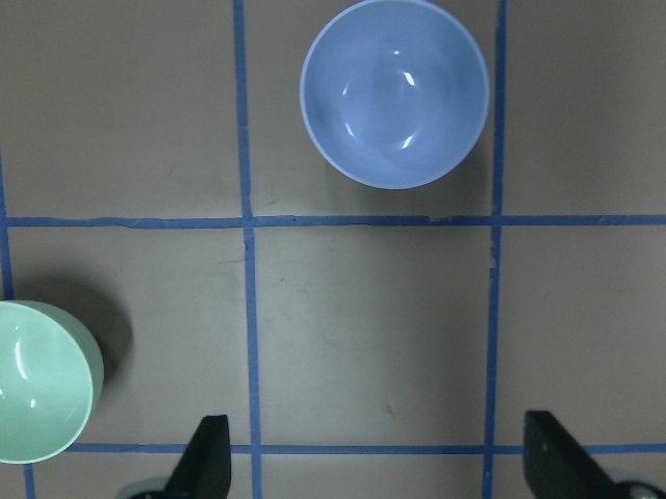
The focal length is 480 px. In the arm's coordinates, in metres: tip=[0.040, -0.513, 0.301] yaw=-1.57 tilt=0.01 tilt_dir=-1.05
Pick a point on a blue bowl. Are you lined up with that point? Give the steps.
Blue bowl: at (393, 77)
Going straight down, the gripper lands at: (348, 274)
Error right in the image ≈ 0.043 m
Error up in the image ≈ 0.183 m
Image right, in the arm's axes = (cos(yaw), sin(yaw)) = (cos(-1.57), sin(-1.57)) = (0.001, -1.000)
Image up, in the arm's axes = (-sin(yaw), cos(yaw)) = (1.000, 0.001)
Move = error right × image right + error up × image up = 0.043 × (0.001, -1.000) + 0.183 × (1.000, 0.001) = (0.183, -0.043) m
Target = tip + move = (0.040, -0.513) + (0.183, -0.043) = (0.223, -0.556) m
Length of the move = √(0.183² + (-0.043)²) = 0.188 m
Lined up (within 0.02 m)? 0.188 ≥ 0.02, so no
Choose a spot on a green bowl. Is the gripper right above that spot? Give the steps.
Green bowl: at (52, 368)
Going straight down, the gripper lands at: (348, 274)
Error right in the image ≈ -0.302 m
Error up in the image ≈ -0.092 m
Image right, in the arm's axes = (cos(yaw), sin(yaw)) = (cos(-1.57), sin(-1.57)) = (0.001, -1.000)
Image up, in the arm's axes = (-sin(yaw), cos(yaw)) = (1.000, 0.001)
Move = error right × image right + error up × image up = -0.302 × (0.001, -1.000) + (-0.092) × (1.000, 0.001) = (-0.092, 0.302) m
Target = tip + move = (0.040, -0.513) + (-0.092, 0.302) = (-0.052, -0.211) m
Length of the move = √((-0.092)² + 0.302²) = 0.316 m
Lined up (within 0.02 m)? 0.316 ≥ 0.02, so no
